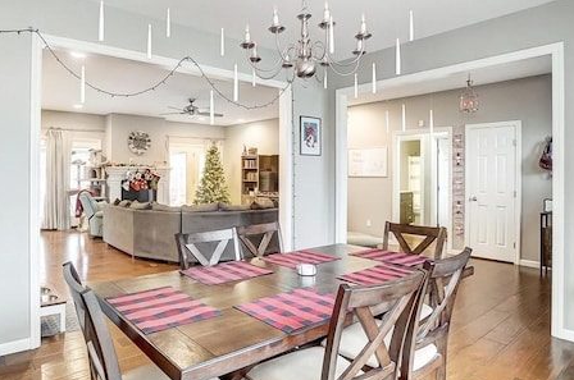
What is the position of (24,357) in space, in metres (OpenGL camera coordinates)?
(-1.79, -1.15, -2.45)

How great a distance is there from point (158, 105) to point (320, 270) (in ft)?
20.3

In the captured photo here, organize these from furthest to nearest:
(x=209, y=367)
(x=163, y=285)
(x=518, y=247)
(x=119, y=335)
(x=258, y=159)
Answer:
(x=258, y=159) → (x=518, y=247) → (x=119, y=335) → (x=163, y=285) → (x=209, y=367)

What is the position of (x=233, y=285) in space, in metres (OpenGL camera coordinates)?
(-0.27, -0.47, -1.86)

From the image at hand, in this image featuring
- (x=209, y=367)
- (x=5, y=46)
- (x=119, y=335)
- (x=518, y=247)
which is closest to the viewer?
(x=209, y=367)

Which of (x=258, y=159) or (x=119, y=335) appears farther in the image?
(x=258, y=159)

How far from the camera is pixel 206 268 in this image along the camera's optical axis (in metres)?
2.18

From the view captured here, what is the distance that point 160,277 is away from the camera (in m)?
1.97

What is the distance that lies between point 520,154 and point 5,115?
20.3ft

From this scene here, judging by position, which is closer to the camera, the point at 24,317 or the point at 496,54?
the point at 24,317

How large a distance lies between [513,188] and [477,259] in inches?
46.3

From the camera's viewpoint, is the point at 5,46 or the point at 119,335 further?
the point at 119,335

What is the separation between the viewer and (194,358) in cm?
112

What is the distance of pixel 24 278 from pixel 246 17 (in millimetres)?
2727

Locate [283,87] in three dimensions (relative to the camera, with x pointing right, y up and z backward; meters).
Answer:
(-0.06, 1.16, -4.38)

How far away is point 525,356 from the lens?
2.91 m

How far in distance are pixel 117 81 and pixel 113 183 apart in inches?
127

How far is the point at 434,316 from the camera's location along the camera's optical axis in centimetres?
174

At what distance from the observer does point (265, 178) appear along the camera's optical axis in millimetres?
9751

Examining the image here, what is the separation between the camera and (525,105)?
5.77 meters

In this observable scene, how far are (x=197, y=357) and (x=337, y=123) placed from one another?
12.9 ft

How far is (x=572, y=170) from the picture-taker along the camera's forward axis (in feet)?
10.7

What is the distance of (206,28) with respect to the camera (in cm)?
356
